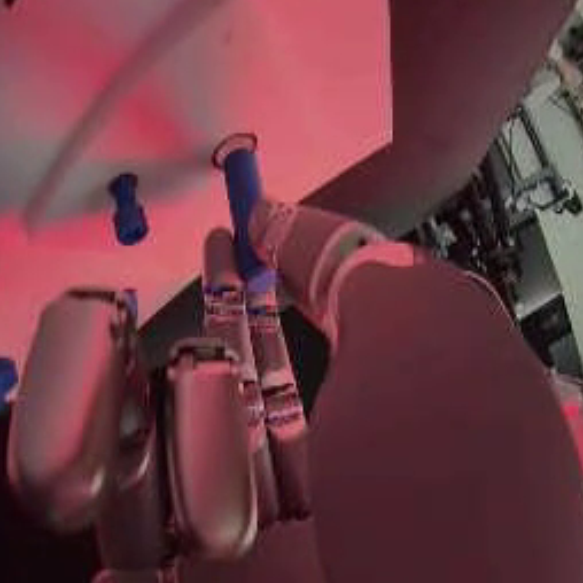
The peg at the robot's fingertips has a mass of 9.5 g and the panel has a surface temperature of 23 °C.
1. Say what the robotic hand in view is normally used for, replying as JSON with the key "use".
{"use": "grasping and manipulating objects"}
2. How far is the surface at (223, 214) from where the picture was taken? [mm] Answer in a sentence.
The surface at (223, 214) sits about 191mm away.
3. What is the depth value of the surface at (173, 207)? [mm] Tell me briefly.
Roughly 156mm from the viewpoint.
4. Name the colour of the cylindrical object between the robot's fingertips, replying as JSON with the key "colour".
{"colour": "blue"}
5. the depth at the short peg located at (129, 205)? [mm] Tell me briefly.
Somewhere near 113mm.
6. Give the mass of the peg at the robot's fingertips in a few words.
9.5 g
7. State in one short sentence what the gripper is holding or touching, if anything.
The gripper is holding a blue cylindrical peg.
